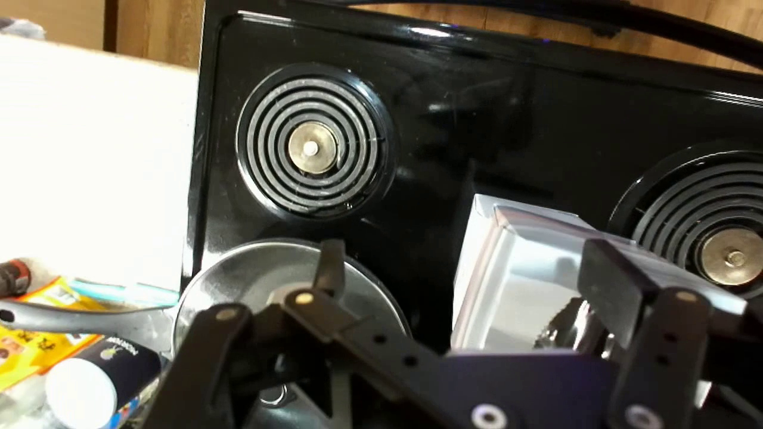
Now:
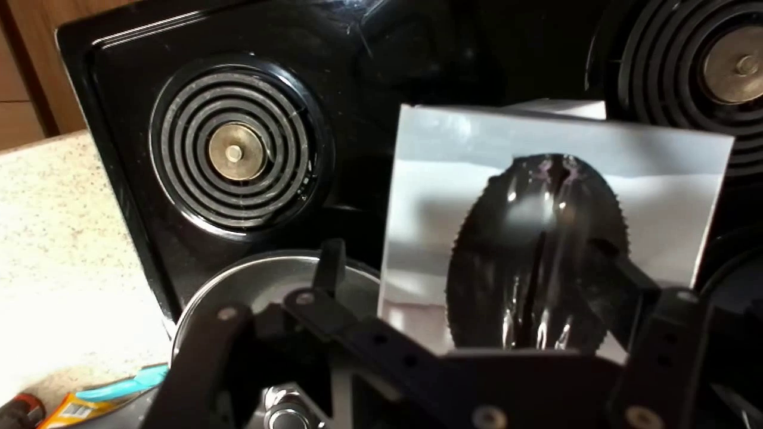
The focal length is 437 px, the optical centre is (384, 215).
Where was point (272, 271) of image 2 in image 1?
[301, 258]
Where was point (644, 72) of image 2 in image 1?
[658, 229]
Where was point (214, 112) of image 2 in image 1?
[309, 110]
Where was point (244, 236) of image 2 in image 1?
[286, 215]
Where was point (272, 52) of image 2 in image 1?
[377, 84]
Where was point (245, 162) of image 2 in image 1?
[316, 159]
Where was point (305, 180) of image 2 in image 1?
[356, 193]
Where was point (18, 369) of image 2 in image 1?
[26, 239]
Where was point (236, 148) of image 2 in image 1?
[314, 144]
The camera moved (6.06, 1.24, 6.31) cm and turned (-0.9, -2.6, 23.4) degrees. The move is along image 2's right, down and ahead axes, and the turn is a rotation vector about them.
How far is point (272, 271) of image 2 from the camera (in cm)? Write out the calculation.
Match in image 1: (301, 258)
Lens distortion: small
Without the rotation = (301, 258) rotated by (0.9, 2.6, -23.4) degrees = (343, 276)
Disparity in x = 343 - 272 = 71 px
Pixels from centre = 343 - 384 = -41 px
Depth = (focal length * move right - pixels from centre * move ahead) / disparity = (437 * 6.06 - (-41) * 6.31) / 71 = (2648.22 - (-258.71)) / 71 = 2906.93 / 71 = 40.9 cm
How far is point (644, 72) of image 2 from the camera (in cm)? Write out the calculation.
Match in image 1: (658, 229)
Lens distortion: small
Without the rotation = (658, 229) rotated by (0.9, 2.6, -23.4) degrees = (667, 105)
Disparity in y = 105 - 72 = 33 px
Pixels from centre = 105 - 215 = -110 px
Depth = (focal length * move down - pixels from centre * move ahead) / disparity = (437 * 1.24 - (-110) * 6.31) / 33 = (541.88 - (-694.1)) / 33 = 1235.98 / 33 = 37.5 cm
